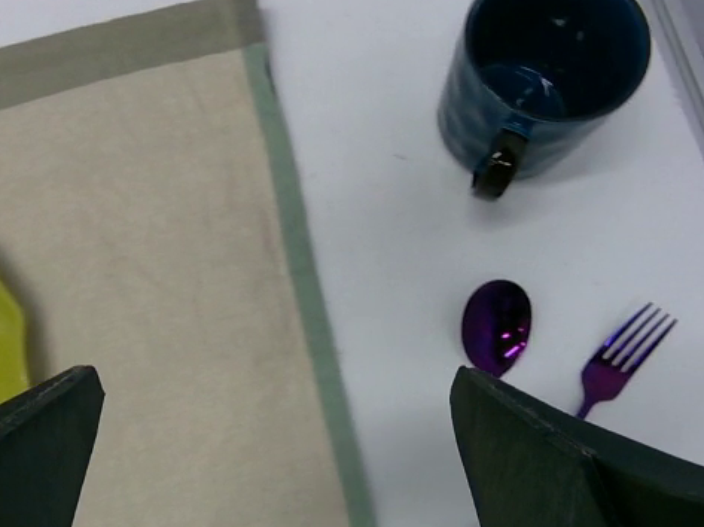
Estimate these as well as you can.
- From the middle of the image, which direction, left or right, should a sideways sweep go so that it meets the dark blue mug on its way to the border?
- right
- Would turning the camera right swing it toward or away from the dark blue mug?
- toward
